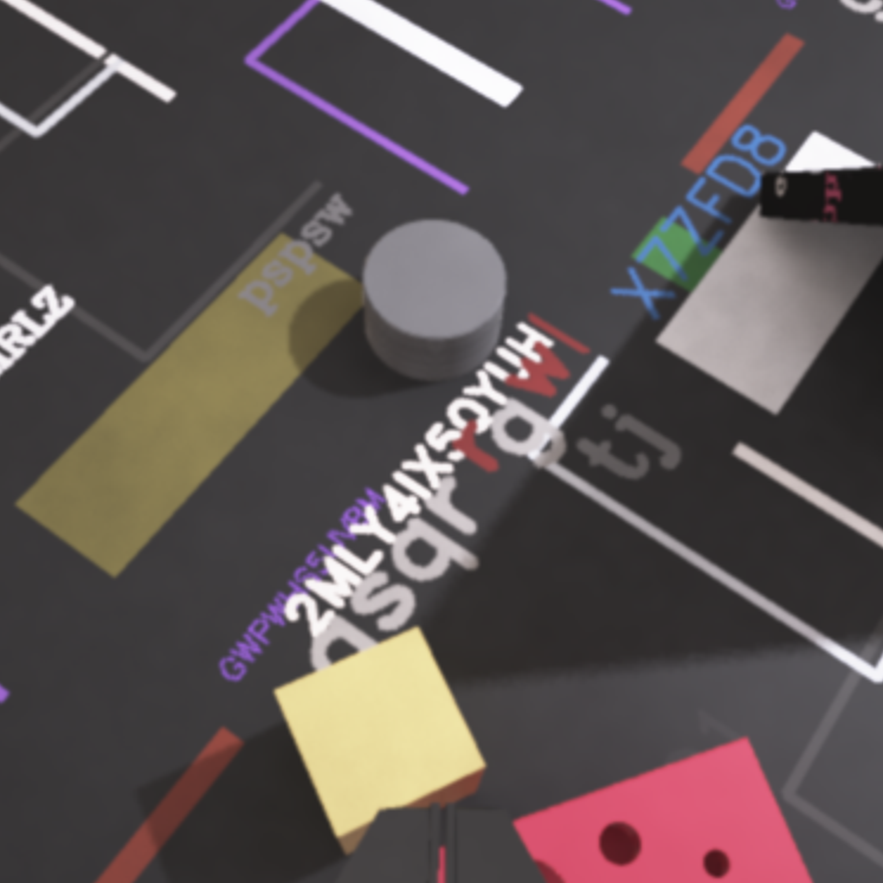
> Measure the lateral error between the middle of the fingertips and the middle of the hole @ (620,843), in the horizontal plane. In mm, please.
around 45 mm
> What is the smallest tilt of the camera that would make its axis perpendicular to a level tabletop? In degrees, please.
around 28 degrees
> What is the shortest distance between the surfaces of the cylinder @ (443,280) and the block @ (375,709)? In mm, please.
around 98 mm
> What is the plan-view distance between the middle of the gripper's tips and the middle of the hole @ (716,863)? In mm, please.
around 66 mm
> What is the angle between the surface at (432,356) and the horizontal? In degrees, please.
around 90 degrees
